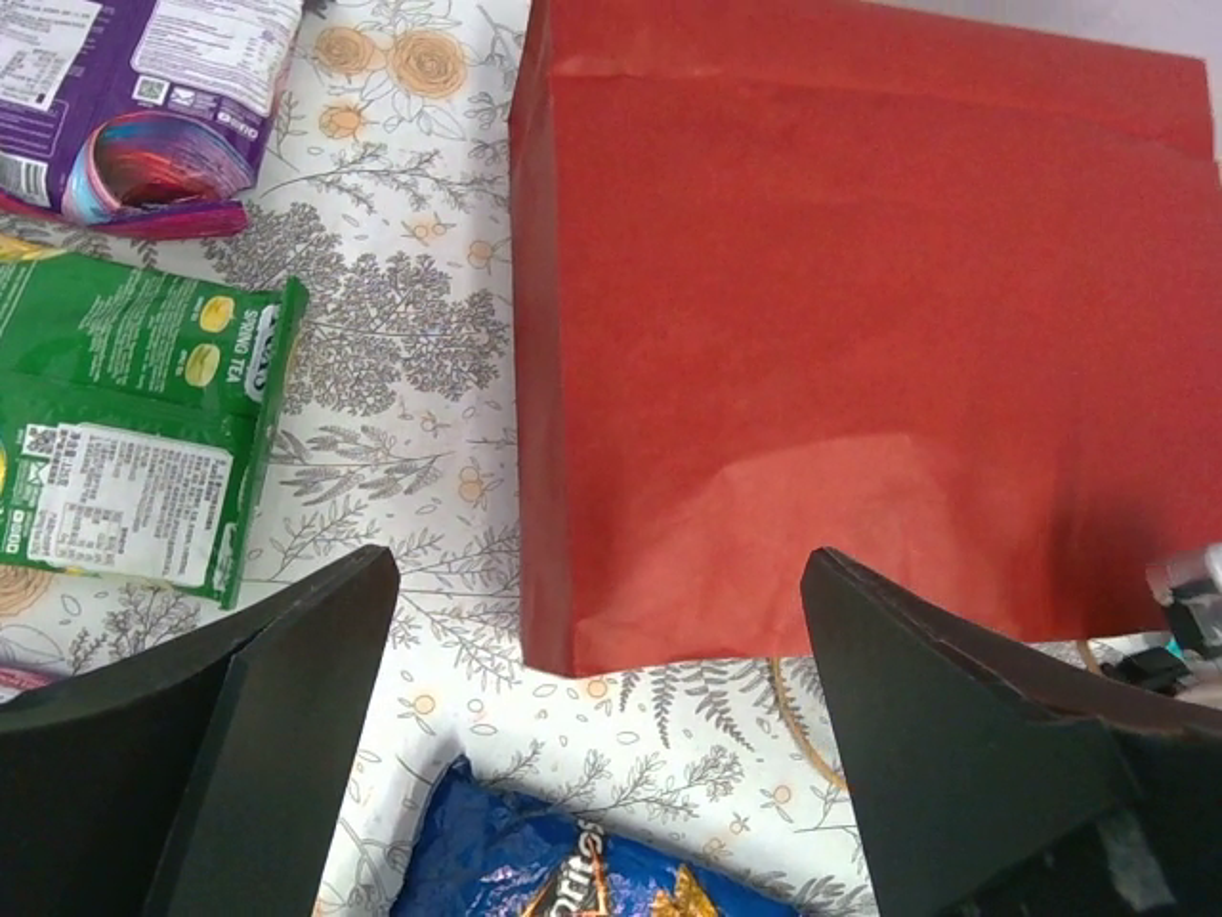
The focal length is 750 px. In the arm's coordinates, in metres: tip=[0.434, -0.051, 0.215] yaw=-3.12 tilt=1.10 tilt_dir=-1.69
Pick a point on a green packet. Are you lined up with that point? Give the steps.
Green packet: pixel (142, 377)
Going straight down, the gripper lands at: (489, 595)
Error right in the picture: about -0.144 m
Error up in the picture: about 0.083 m
Picture right, in the arm's axes = (cos(yaw), sin(yaw)) = (cos(-3.12), sin(-3.12)) = (-1.000, -0.022)
Picture up, in the arm's axes = (-sin(yaw), cos(yaw)) = (0.022, -1.000)
Move = error right * picture right + error up * picture up = -0.144 * (-1.000, -0.022) + 0.083 * (0.022, -1.000) = (0.146, -0.080) m
Goal = tip + move = (0.434, -0.051) + (0.146, -0.080) = (0.580, -0.131) m
Distance to move = sqrt(0.146^2 + (-0.080)^2) = 0.166 m
Lined up (within 0.02 m)? 0.166 >= 0.02, so no
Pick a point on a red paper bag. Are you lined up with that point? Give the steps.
Red paper bag: pixel (867, 287)
Going straight down, the gripper lands at: (489, 595)
Error right in the picture: about 0.120 m
Error up in the picture: about 0.108 m
Picture right, in the arm's axes = (cos(yaw), sin(yaw)) = (cos(-3.12), sin(-3.12)) = (-1.000, -0.022)
Picture up, in the arm's axes = (-sin(yaw), cos(yaw)) = (0.022, -1.000)
Move = error right * picture right + error up * picture up = 0.120 * (-1.000, -0.022) + 0.108 * (0.022, -1.000) = (-0.118, -0.111) m
Goal = tip + move = (0.434, -0.051) + (-0.118, -0.111) = (0.316, -0.162) m
Distance to move = sqrt((-0.118)^2 + (-0.111)^2) = 0.162 m
Lined up (within 0.02 m)? 0.162 >= 0.02, so no
